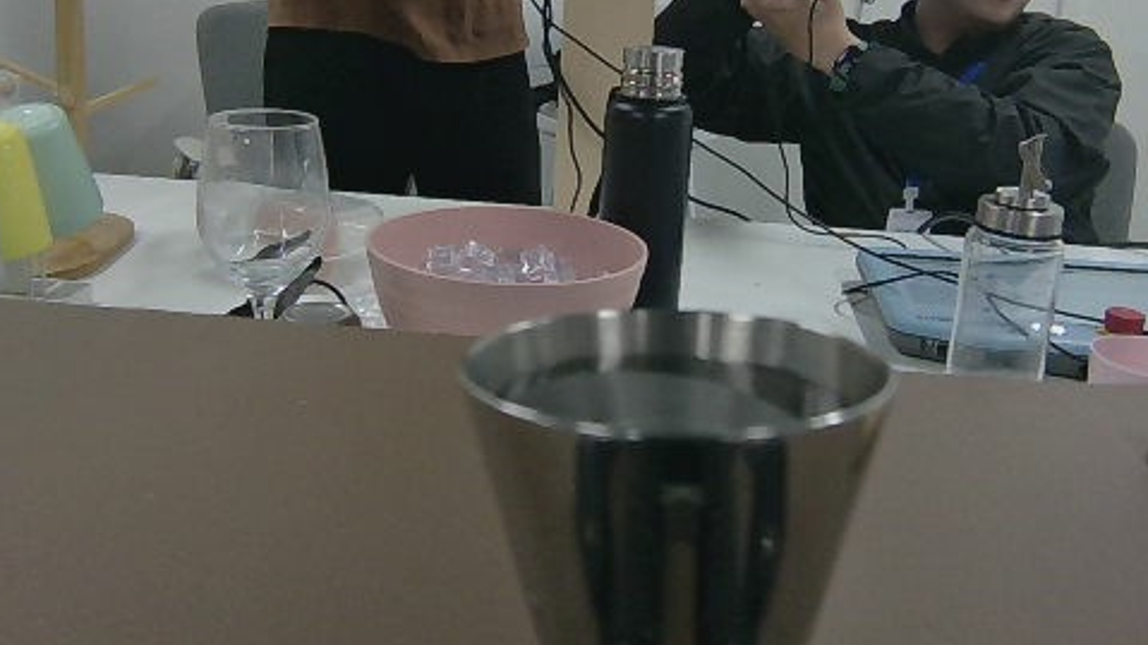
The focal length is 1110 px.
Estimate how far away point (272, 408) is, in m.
0.48
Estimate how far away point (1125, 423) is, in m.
0.52
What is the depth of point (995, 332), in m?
0.69
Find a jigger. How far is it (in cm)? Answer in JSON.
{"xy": [677, 516], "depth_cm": 19.1}
